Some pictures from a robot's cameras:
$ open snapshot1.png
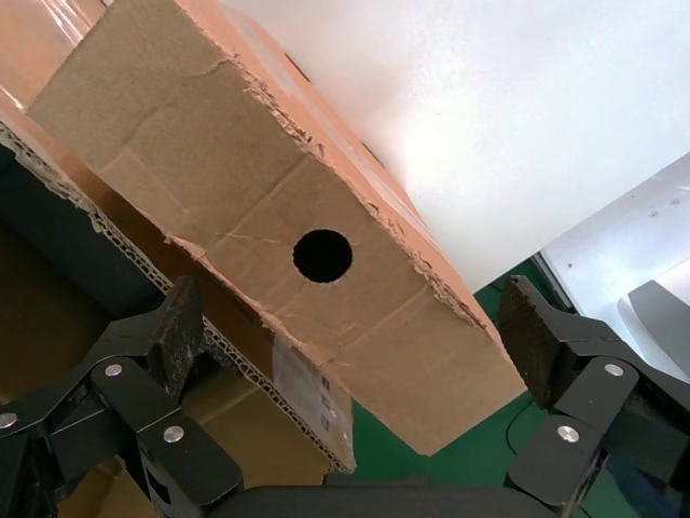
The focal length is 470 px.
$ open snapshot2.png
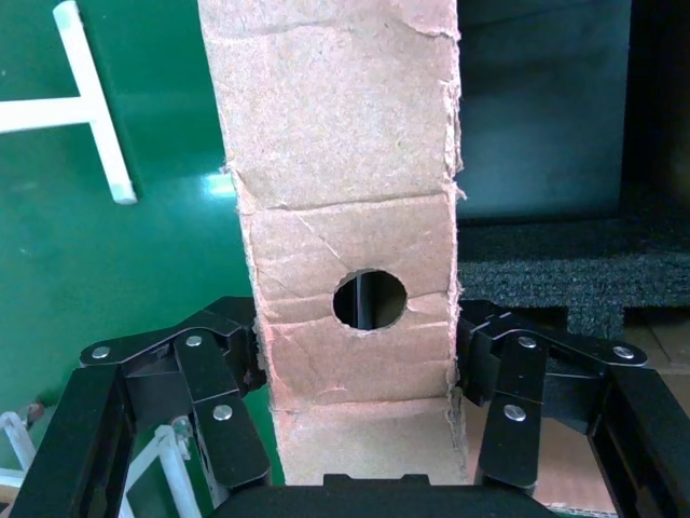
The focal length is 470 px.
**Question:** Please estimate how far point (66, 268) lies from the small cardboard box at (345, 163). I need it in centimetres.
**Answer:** Around 151.2 cm.

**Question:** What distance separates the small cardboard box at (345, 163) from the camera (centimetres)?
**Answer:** Around 10.9 cm.

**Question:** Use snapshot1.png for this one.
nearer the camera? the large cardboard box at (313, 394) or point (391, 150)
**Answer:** The large cardboard box at (313, 394).

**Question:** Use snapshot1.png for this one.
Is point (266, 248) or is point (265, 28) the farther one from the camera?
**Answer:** Point (265, 28).

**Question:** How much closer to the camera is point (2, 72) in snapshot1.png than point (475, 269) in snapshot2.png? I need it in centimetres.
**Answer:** 18.9 cm.

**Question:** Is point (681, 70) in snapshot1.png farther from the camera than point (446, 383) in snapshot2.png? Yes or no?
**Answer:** Yes.

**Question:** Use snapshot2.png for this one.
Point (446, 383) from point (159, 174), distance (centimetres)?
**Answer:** Around 114.8 cm.

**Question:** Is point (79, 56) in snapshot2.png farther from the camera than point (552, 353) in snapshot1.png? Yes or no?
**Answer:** Yes.

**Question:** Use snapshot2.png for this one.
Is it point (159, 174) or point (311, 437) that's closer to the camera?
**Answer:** Point (311, 437).

